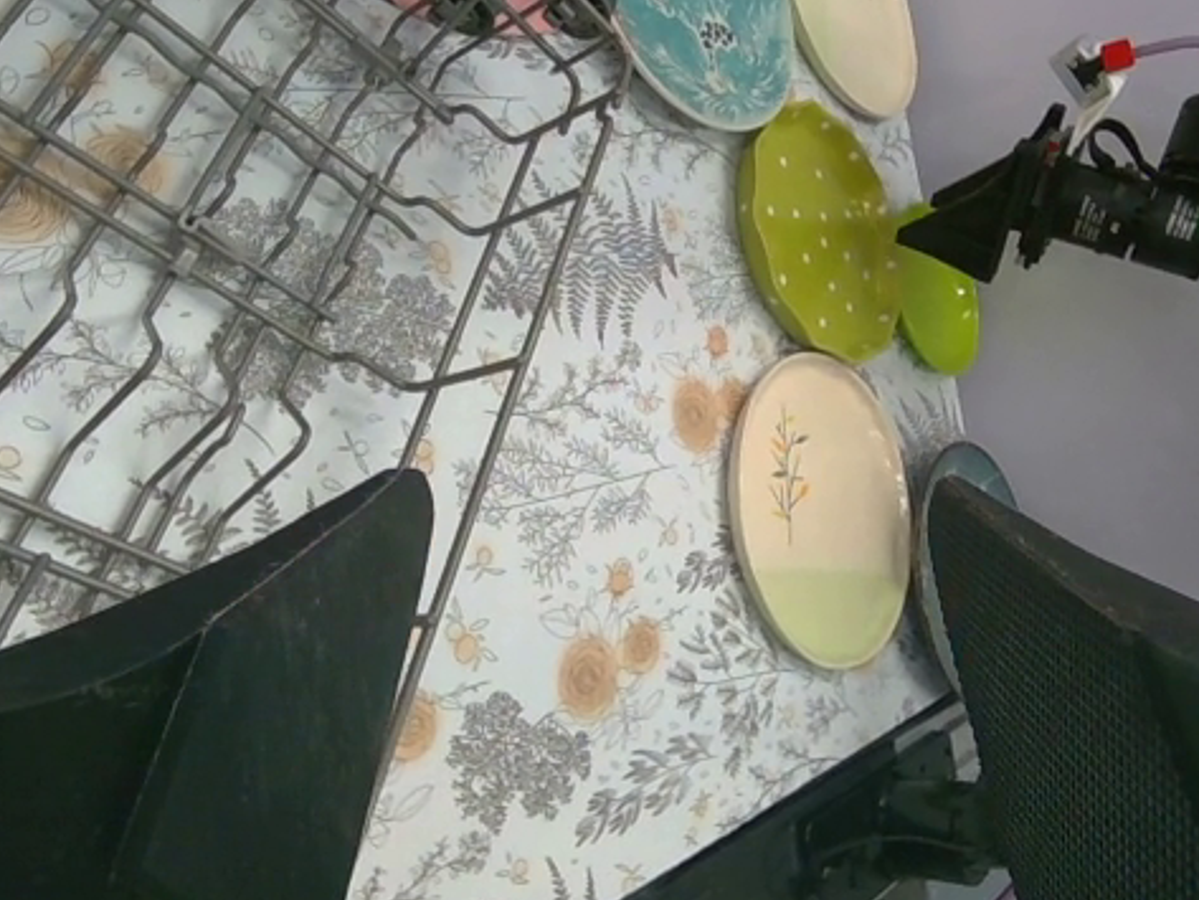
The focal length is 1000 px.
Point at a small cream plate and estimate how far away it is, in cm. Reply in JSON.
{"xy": [814, 475], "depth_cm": 67.2}
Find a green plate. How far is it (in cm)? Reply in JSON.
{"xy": [814, 231], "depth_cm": 72.4}
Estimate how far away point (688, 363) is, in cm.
60.1
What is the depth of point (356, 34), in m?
0.443
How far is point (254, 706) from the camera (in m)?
0.090
